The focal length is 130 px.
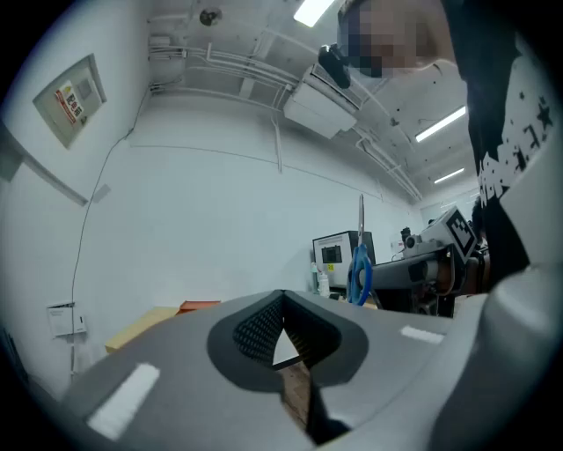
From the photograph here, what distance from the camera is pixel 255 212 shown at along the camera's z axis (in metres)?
1.165

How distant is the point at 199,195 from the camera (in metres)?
0.987

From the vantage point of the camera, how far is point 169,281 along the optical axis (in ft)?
2.424

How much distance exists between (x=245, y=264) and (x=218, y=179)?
78.3 centimetres

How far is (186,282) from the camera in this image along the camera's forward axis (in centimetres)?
79.4

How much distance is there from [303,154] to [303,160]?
0.119 meters

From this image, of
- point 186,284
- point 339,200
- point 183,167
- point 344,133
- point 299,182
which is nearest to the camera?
point 186,284

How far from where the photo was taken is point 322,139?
6.669ft

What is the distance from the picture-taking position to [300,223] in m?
1.349

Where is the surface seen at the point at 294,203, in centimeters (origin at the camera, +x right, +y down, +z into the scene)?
(13.7, -22.1, 137.9)

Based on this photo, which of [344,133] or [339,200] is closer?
[339,200]

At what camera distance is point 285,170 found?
145.1 centimetres

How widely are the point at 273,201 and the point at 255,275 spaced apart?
27.46 inches

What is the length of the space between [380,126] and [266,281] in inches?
147.21

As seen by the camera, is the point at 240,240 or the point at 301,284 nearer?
the point at 240,240

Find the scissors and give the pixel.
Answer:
[360, 264]

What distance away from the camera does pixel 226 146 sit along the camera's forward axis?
1.204 m

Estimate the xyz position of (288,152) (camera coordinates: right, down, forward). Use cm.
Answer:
(8.7, -91.2, 155.8)
